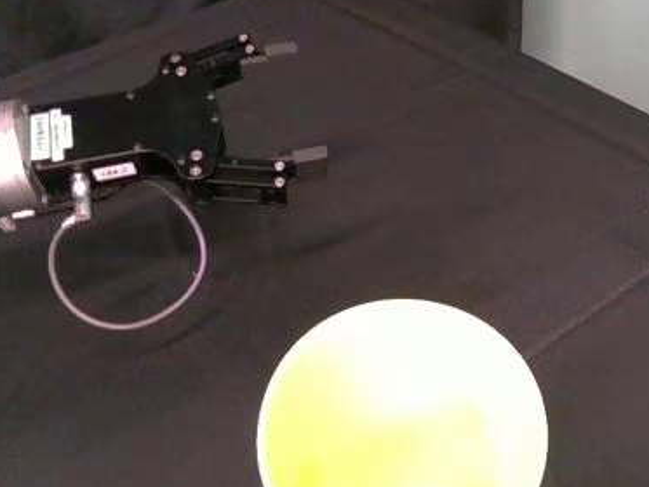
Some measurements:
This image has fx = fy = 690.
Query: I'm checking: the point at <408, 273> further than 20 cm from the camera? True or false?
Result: true
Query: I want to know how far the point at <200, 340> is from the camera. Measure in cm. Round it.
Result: It's 42 cm away.
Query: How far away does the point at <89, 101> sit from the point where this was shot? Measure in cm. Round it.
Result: The depth is 37 cm.
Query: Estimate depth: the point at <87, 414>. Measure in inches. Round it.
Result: Estimated at 15 in.
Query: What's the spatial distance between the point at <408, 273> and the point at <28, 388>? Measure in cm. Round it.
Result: About 24 cm, straight-line.
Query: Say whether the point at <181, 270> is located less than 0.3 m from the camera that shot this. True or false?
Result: false
